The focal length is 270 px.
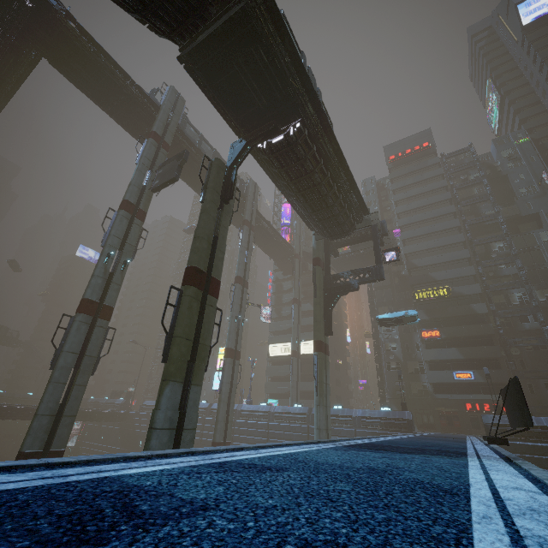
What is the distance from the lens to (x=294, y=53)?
578 inches

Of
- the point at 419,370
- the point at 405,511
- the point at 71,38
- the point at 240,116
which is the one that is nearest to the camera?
the point at 405,511

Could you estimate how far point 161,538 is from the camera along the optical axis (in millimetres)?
1360

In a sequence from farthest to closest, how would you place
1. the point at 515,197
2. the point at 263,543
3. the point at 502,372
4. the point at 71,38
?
the point at 515,197 → the point at 502,372 → the point at 71,38 → the point at 263,543

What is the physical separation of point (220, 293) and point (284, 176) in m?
56.7

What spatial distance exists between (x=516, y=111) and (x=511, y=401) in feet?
212

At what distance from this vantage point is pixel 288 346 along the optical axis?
5350 cm

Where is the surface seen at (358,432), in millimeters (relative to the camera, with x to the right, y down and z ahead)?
(9735, 18333, 31625)

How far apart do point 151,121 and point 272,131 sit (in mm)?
21168

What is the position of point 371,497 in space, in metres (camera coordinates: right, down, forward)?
(0.84, 1.93, 2.37)

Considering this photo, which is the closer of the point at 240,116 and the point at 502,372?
the point at 240,116

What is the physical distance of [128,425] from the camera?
51.7 m

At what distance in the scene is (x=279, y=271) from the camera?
6562cm

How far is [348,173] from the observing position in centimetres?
2155

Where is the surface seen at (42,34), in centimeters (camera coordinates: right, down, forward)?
(-2033, -2100, 2405)

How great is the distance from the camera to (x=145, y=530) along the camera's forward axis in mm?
1435

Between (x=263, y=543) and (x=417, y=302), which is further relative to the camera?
(x=417, y=302)

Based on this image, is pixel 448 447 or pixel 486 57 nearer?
pixel 448 447

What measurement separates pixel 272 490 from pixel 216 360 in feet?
222

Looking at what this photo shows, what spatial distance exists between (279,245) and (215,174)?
3470 centimetres

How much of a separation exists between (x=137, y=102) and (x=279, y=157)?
829 inches

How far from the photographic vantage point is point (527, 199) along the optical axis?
44.1m

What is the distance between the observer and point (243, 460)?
12.7ft
